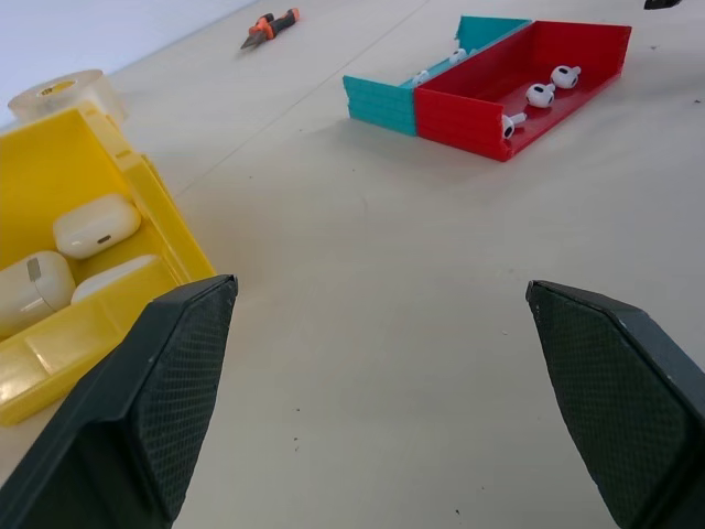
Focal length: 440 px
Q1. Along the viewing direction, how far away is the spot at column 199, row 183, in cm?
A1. 35.7 centimeters

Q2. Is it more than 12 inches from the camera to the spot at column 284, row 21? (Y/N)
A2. Y

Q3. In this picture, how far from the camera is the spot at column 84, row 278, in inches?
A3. 10.8 inches

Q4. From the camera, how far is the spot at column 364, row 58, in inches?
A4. 19.2 inches

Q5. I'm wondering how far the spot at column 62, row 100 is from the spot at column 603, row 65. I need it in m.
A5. 0.523 meters

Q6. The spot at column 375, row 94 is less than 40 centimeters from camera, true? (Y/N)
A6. Y

